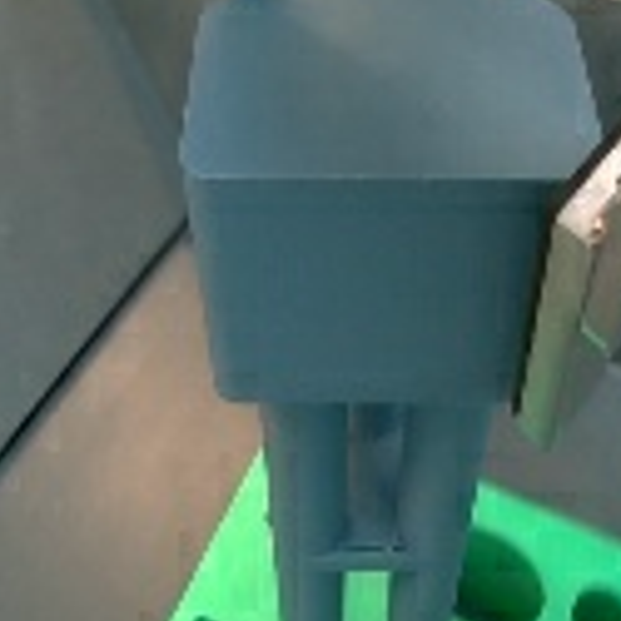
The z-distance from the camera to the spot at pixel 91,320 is 19.4 inches.
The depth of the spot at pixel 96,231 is 20.0 inches.
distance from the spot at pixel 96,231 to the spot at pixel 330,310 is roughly 16.0 inches
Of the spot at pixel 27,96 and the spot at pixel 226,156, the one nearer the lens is the spot at pixel 226,156.
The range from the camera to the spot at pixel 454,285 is 4.8 inches.
